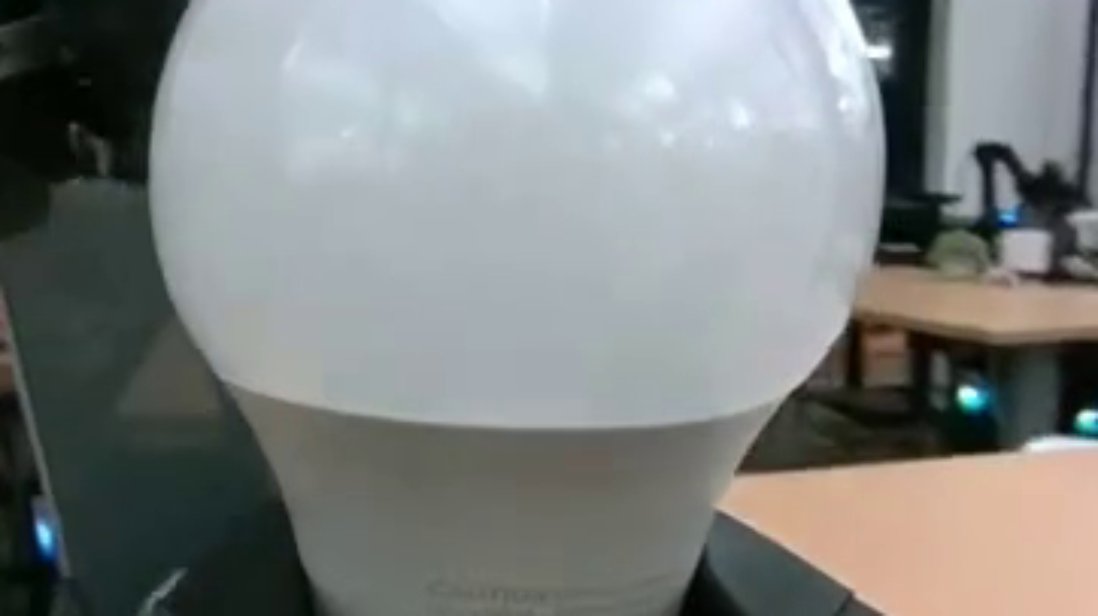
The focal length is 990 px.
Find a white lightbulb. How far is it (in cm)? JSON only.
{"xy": [517, 165], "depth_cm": 6.0}
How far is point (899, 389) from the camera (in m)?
3.46
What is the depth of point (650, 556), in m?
0.07
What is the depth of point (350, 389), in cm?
6.5
